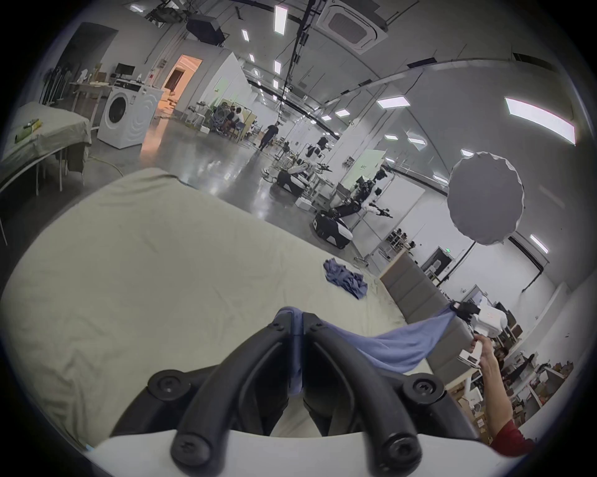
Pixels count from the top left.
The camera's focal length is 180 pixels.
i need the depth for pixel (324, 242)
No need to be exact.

2.8 metres

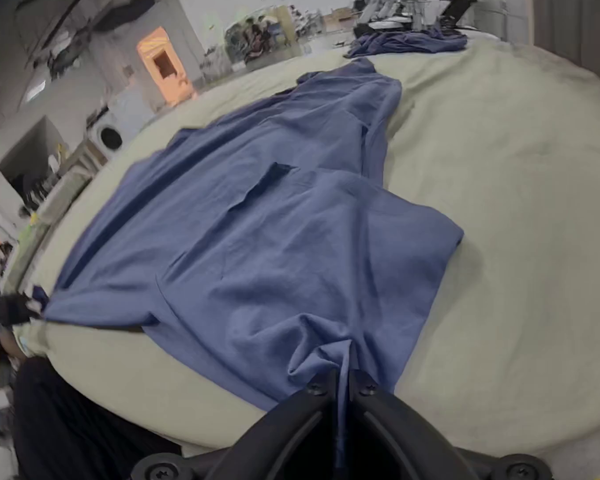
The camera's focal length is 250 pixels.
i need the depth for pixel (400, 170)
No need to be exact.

0.2 metres

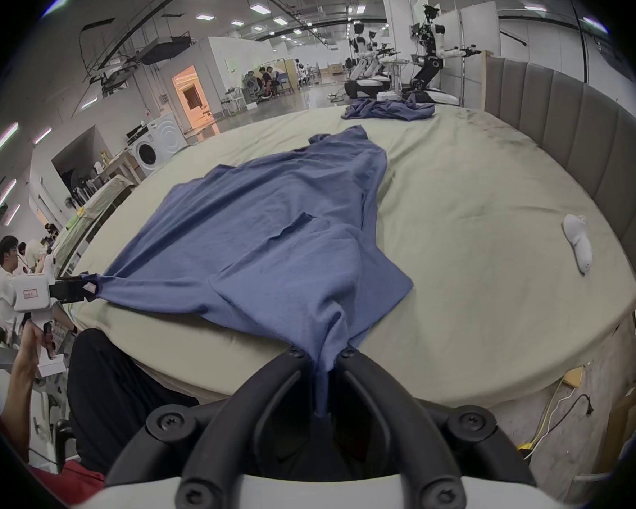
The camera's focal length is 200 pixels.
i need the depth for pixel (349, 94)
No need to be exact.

3.1 metres

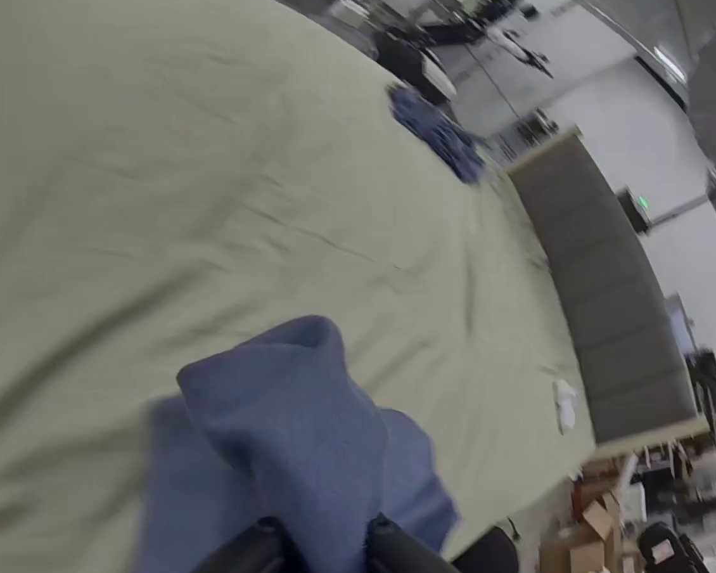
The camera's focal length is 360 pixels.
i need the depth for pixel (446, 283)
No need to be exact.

0.6 metres

